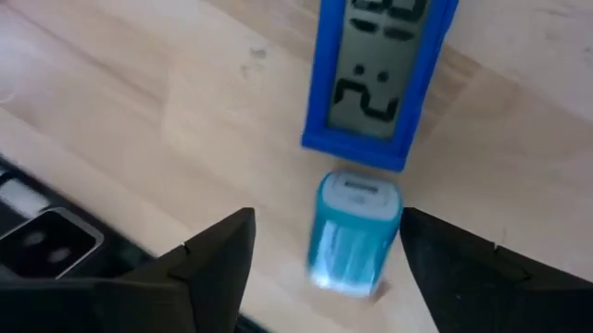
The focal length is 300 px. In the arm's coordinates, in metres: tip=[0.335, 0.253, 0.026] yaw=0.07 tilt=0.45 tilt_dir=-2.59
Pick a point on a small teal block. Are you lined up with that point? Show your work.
Small teal block: at (357, 234)
Going straight down, the gripper lands at: (327, 218)
Error right in the image ≈ 0.012 m
Error up in the image ≈ 0.003 m
Image right, in the arm's axes = (cos(yaw), sin(yaw)) = (cos(0.07), sin(0.07)) = (0.998, 0.070)
Image up, in the arm's axes = (-sin(yaw), cos(yaw)) = (-0.070, 0.998)
Move = error right × image right + error up × image up = 0.012 × (0.998, 0.070) + 0.003 × (-0.070, 0.998) = (0.012, 0.004) m
Goal = tip + move = (0.335, 0.253) + (0.012, 0.004) = (0.347, 0.257) m
Distance to move = √(0.012² + 0.004²) = 0.013 m
Lined up (within 0.02 m)? 0.013 < 0.02, so yes
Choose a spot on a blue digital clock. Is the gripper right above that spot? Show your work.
Blue digital clock: at (380, 68)
Going straight down, the gripper lands at: (327, 218)
Error right in the image ≈ 0.010 m
Error up in the image ≈ 0.052 m
Image right, in the arm's axes = (cos(yaw), sin(yaw)) = (cos(0.07), sin(0.07)) = (0.998, 0.070)
Image up, in the arm's axes = (-sin(yaw), cos(yaw)) = (-0.070, 0.998)
Move = error right × image right + error up × image up = 0.010 × (0.998, 0.070) + 0.052 × (-0.070, 0.998) = (0.006, 0.053) m
Goal = tip + move = (0.335, 0.253) + (0.006, 0.053) = (0.341, 0.306) m
Distance to move = √(0.006² + 0.053²) = 0.053 m
Lined up (within 0.02 m)? 0.053 ≥ 0.02, so no
